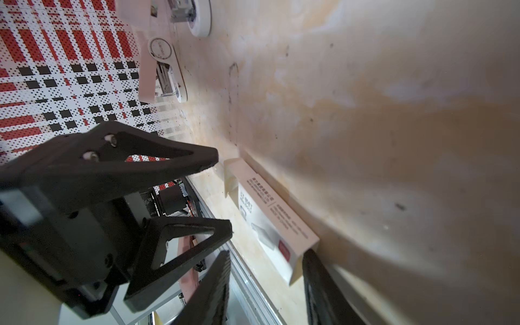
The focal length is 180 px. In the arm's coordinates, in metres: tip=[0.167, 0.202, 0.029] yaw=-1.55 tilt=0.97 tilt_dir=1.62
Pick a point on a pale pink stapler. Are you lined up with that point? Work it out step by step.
Pale pink stapler: pixel (166, 76)
Where the gripper would land if it went straight down: (274, 253)
Error right in the image: about -0.206 m
Error up in the image: about 0.068 m
Image right, in the arm's axes = (cos(yaw), sin(yaw)) = (cos(-1.55), sin(-1.55)) = (0.021, -1.000)
Image up, in the arm's axes = (-sin(yaw), cos(yaw)) = (1.000, 0.021)
Move = error right * image right + error up * image up = -0.206 * (0.021, -1.000) + 0.068 * (1.000, 0.021) = (0.064, 0.207) m
New position = tip + move = (0.167, 0.202) + (0.064, 0.207) = (0.231, 0.409) m
Length of the move = sqrt(0.064^2 + 0.207^2) = 0.217 m
Lined up (within 0.02 m)? 0.217 >= 0.02, so no
